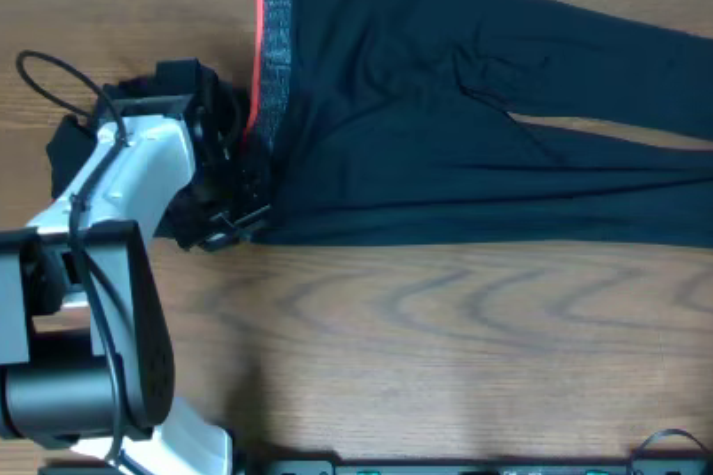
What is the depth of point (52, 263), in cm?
49.1
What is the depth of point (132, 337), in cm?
46.4
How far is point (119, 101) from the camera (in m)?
0.671
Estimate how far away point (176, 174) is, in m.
0.628
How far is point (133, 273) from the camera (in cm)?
46.9
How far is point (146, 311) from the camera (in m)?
0.484
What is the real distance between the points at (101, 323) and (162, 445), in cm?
13.8
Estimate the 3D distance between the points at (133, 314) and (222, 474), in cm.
27.1
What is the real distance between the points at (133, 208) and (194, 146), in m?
0.142
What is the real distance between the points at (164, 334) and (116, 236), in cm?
8.0
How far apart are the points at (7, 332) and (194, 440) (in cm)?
21.4
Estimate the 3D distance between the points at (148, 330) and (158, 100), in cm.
24.7
